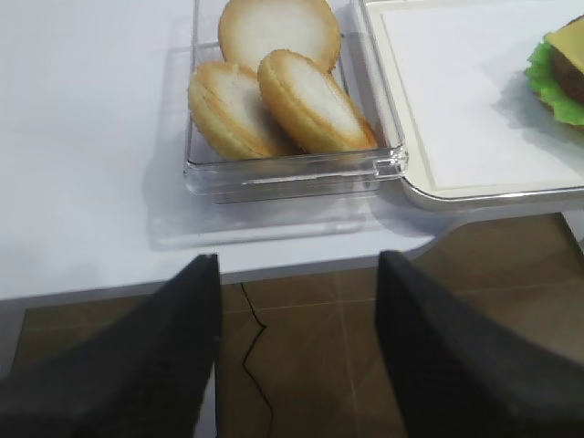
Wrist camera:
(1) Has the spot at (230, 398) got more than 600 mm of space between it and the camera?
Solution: Yes.
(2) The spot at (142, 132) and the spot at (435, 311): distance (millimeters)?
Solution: 306 mm.
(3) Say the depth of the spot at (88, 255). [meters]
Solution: 0.288 m.
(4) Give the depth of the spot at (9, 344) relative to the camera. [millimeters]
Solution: 1086 mm.
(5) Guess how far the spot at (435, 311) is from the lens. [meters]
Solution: 0.085 m.
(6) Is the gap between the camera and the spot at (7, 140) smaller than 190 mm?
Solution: No.
